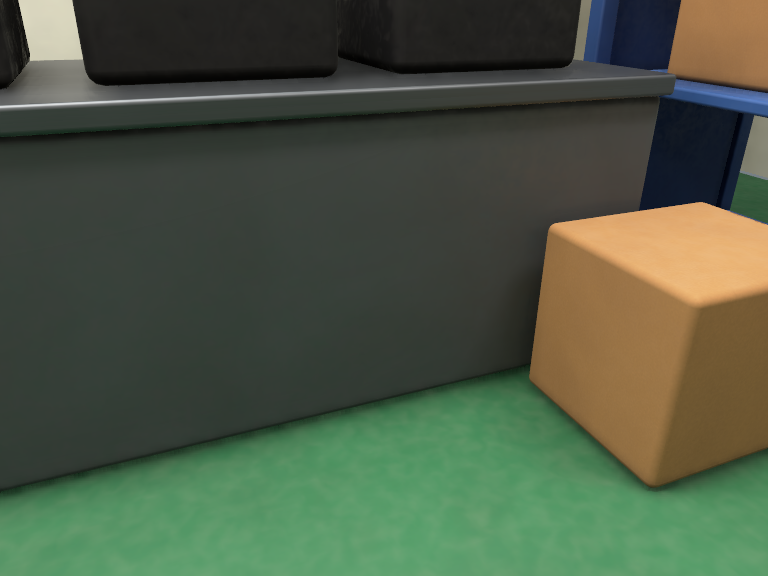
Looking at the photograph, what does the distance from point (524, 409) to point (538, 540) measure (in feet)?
1.368

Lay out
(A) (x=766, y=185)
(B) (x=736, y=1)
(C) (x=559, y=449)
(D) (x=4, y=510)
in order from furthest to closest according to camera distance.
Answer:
1. (A) (x=766, y=185)
2. (B) (x=736, y=1)
3. (C) (x=559, y=449)
4. (D) (x=4, y=510)

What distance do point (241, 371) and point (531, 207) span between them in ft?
2.565

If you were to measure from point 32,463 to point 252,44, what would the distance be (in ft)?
3.139

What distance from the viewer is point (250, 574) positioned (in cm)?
110.9

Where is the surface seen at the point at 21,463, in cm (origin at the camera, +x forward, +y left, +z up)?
(126.3, 73.3, -35.5)

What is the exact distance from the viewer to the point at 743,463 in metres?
1.386

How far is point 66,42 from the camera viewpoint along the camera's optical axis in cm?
265.2

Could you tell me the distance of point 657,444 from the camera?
125.8cm

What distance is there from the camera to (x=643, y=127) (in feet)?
5.069

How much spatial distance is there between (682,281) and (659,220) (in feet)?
1.199

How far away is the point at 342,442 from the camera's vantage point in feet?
4.713

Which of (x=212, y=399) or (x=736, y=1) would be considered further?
(x=736, y=1)

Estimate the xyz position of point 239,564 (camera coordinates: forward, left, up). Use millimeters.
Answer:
(1128, 261, -500)

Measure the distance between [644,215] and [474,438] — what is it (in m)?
0.684

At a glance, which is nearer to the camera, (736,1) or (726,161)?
(736,1)

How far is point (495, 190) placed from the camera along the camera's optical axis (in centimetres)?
144.8

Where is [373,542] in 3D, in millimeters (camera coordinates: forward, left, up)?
(1176, 20, -480)

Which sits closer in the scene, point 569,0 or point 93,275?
point 93,275

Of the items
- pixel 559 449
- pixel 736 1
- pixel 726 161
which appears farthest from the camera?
pixel 726 161

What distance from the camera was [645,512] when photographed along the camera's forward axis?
1.252 meters

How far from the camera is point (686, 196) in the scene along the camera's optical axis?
8.667ft

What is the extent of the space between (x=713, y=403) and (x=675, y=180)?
158.4 cm
